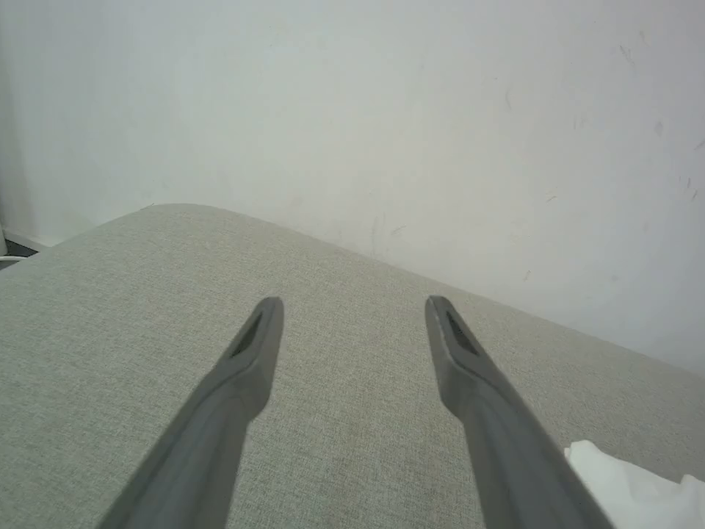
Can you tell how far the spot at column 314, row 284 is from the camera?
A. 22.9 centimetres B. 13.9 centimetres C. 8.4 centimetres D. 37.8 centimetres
D
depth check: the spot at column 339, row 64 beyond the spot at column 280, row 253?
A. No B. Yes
B
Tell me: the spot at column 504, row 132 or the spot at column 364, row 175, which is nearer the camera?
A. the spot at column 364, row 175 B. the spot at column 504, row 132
B
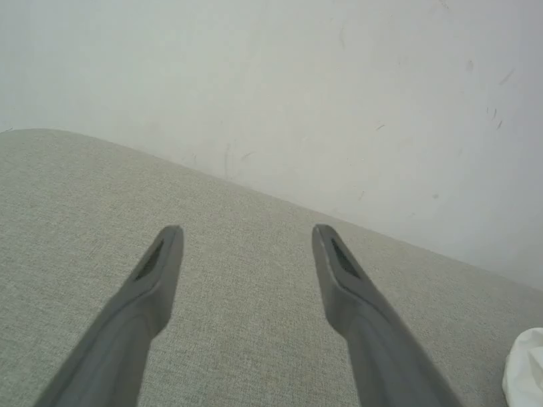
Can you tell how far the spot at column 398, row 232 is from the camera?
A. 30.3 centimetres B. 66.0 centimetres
B
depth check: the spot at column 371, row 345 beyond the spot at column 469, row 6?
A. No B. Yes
A
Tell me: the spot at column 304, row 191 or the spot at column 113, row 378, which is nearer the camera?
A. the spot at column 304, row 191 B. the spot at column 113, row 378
B
